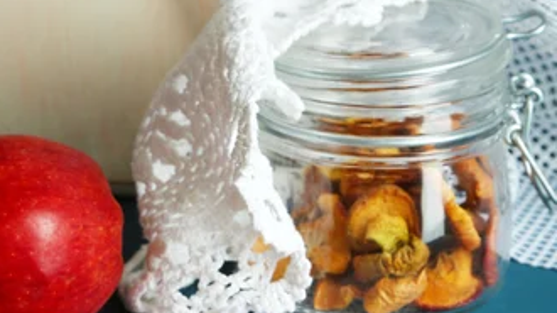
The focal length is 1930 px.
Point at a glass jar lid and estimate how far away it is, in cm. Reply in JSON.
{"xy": [400, 76], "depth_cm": 69.6}
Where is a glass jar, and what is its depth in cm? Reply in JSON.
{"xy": [402, 159], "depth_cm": 70.6}
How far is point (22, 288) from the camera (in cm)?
68.8
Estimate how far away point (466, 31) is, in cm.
72.4
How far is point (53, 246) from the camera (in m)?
0.69
